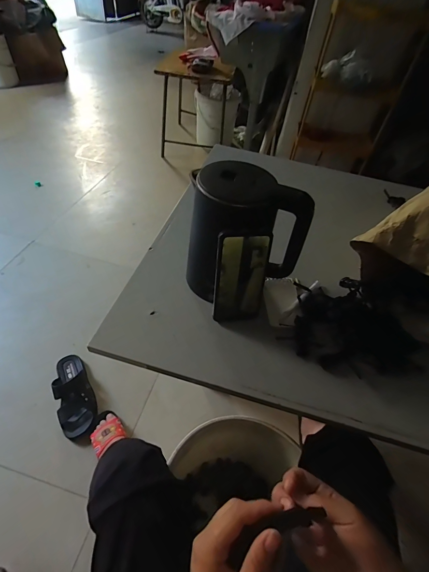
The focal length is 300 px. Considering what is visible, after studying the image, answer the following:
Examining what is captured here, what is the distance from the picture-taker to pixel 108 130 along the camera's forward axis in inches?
92.73

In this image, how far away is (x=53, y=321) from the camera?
1131 millimetres

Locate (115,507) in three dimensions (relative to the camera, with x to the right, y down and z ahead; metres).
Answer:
(-0.137, 0.307, 0.418)

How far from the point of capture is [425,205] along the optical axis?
0.54 metres

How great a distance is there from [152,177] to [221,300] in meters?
1.69

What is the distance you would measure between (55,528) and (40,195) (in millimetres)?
1613

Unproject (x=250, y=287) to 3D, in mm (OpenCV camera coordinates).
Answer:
(59, 3, 496)

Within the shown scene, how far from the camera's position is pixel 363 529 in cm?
27.8

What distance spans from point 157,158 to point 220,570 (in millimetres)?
2224

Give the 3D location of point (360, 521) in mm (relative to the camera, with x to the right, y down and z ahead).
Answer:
(136, 219, 282)

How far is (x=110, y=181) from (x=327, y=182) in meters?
1.36

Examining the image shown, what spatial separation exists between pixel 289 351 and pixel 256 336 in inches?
2.33

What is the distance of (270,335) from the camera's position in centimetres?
51.5

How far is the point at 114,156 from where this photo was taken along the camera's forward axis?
82.92 inches

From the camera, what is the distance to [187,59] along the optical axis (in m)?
1.95

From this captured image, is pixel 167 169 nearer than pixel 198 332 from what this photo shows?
No

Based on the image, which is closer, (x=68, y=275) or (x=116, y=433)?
(x=116, y=433)

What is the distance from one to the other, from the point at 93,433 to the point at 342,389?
73.3 cm

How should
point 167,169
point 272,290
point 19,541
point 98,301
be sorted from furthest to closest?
point 167,169
point 98,301
point 19,541
point 272,290

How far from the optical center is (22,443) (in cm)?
86.5

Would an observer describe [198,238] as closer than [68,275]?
Yes

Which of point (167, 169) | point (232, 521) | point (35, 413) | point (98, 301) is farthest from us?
point (167, 169)

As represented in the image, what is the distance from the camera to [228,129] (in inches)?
95.75
